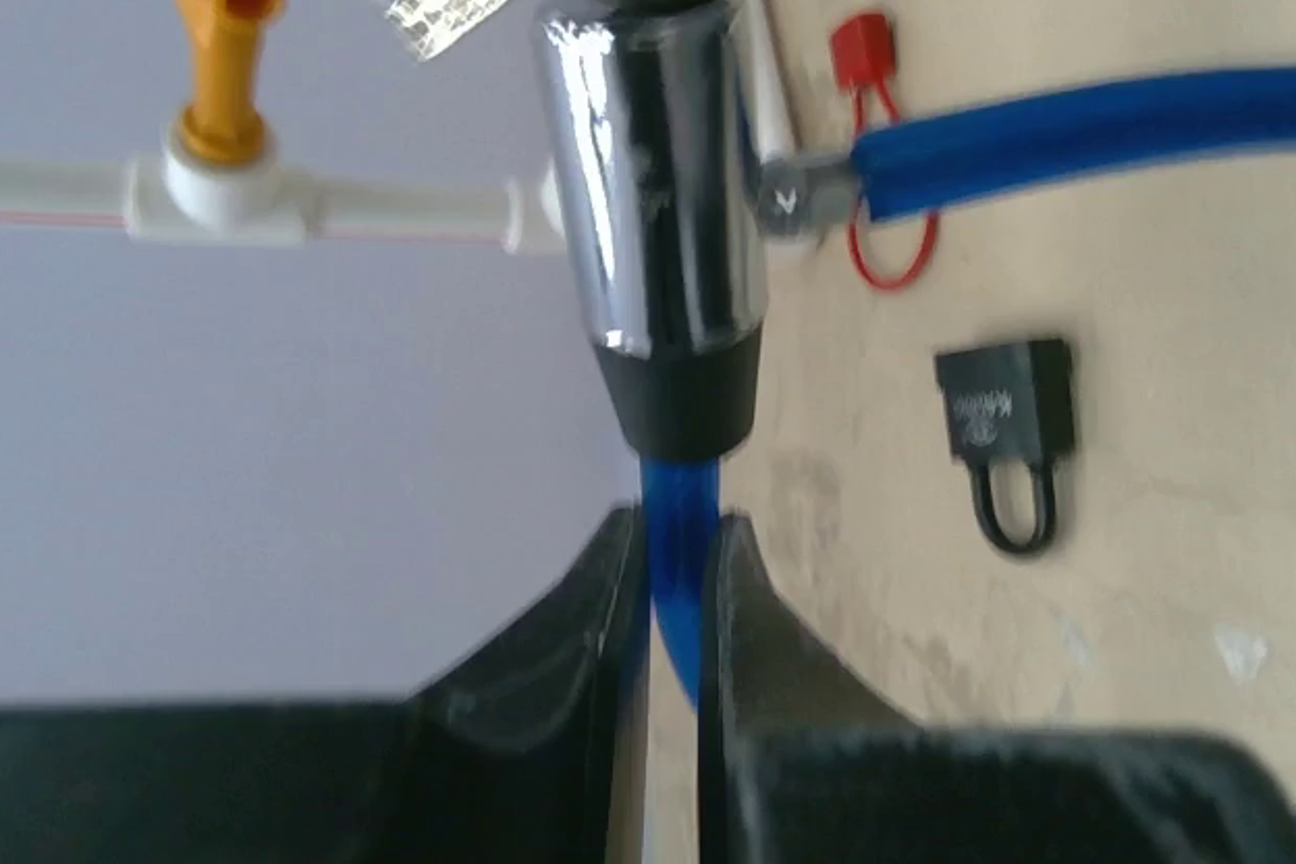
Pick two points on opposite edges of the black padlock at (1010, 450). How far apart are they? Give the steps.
Physical size ~ 4.7 cm
Endpoints: (958, 459), (1075, 440)
Apparent size = sqrt((1075 - 958)**2 + (459 - 440)**2) = 119 px
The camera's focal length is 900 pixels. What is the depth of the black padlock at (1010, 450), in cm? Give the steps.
Depth = focal length * physical size / apparent size = 900 * 4.7 / 119 = 35.5 cm
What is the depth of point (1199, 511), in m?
0.300
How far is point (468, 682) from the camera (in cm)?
7.6
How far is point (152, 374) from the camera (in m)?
0.617
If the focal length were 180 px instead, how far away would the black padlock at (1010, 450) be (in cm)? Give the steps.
Depth = focal length * physical size / apparent size = 180 * 4.7 / 119 = 7.1 cm
